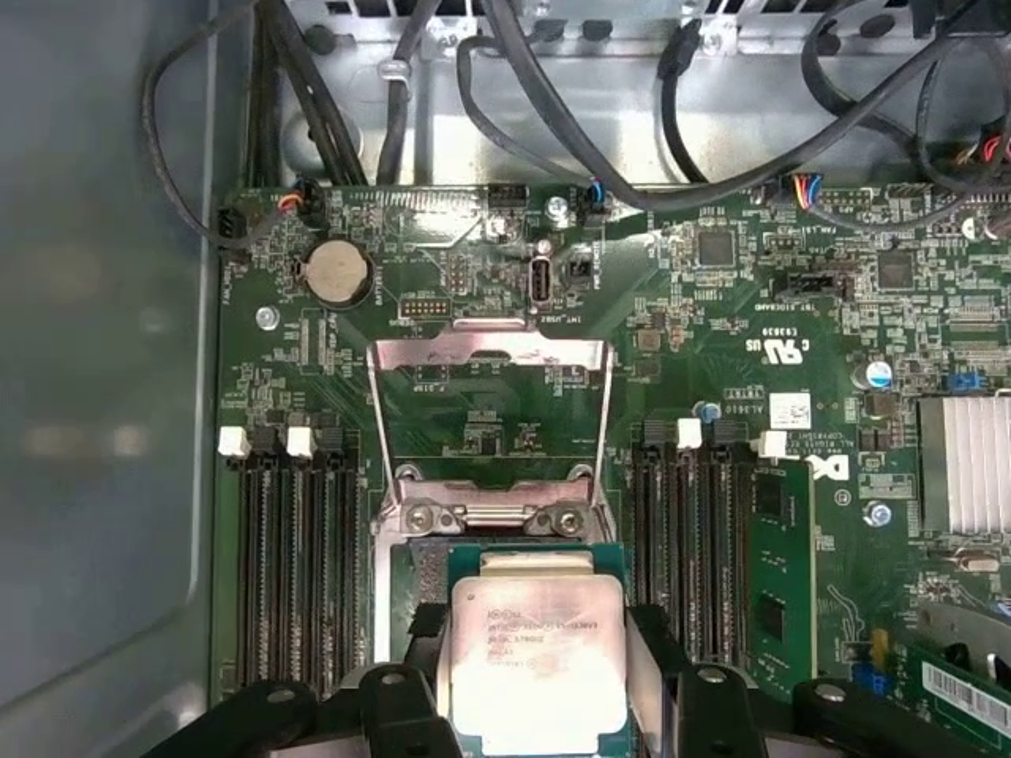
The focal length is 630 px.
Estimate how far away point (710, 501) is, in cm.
19.3
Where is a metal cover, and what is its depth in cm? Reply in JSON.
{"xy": [534, 640], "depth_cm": 15.3}
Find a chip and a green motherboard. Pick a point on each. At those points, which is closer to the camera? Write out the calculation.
Chip: pixel (714, 243), depth: about 20.3 cm
Green motherboard: pixel (787, 537), depth: about 17.2 cm
Comparison: 17.2 < 20.3
Answer: green motherboard
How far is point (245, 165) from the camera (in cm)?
21.9
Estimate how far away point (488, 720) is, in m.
0.152
